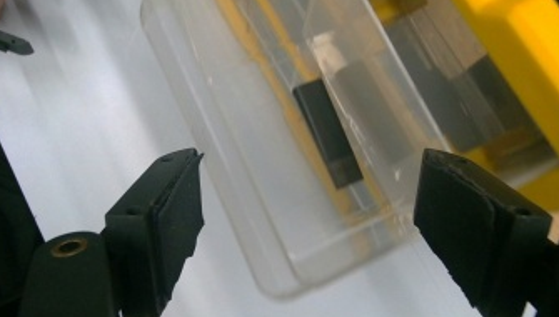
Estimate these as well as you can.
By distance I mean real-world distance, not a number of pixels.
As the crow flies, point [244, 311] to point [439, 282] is 219 millimeters.
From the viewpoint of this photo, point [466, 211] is 83 millimeters away.
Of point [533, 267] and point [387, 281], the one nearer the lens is point [533, 267].
